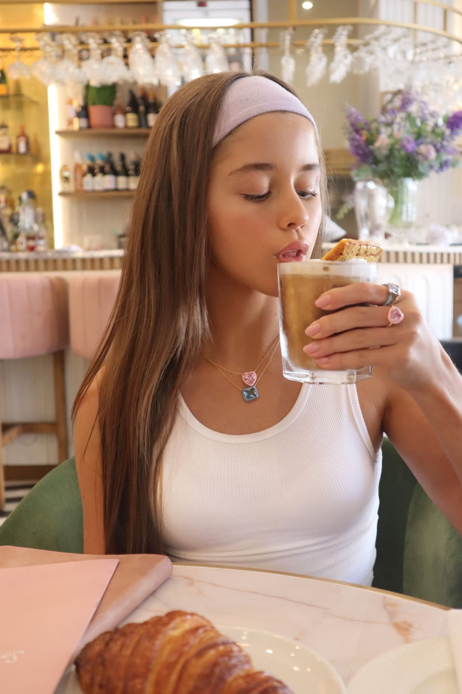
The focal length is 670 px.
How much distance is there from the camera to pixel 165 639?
0.51m

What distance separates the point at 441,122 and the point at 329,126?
2.14 metres

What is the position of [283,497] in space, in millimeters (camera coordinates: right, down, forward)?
(77, 224, 996)

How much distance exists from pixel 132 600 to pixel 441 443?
1.59ft

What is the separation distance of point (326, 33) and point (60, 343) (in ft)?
10.5

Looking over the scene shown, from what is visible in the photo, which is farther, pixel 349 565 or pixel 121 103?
pixel 121 103

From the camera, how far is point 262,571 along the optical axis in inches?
29.7

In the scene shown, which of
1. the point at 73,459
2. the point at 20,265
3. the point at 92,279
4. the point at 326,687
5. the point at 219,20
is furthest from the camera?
the point at 219,20

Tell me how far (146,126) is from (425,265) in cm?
302

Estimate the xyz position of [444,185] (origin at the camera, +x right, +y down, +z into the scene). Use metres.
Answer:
(1.82, -1.37, 5.72)

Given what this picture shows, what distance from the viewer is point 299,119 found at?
1067 mm

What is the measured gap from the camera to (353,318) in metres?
0.71

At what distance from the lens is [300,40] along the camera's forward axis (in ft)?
15.9

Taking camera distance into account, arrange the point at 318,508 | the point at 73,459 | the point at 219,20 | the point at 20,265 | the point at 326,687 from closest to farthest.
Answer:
the point at 326,687, the point at 318,508, the point at 73,459, the point at 20,265, the point at 219,20

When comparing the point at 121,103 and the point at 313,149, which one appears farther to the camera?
the point at 121,103

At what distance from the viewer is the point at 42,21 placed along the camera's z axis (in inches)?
221

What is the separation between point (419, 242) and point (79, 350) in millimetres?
1938

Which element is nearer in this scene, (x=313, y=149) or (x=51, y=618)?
(x=51, y=618)

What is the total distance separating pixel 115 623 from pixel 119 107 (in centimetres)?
533

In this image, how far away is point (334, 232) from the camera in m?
3.91

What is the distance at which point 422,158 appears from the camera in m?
3.39

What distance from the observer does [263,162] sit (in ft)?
3.26

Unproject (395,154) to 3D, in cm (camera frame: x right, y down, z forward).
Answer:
(84, -98, 342)
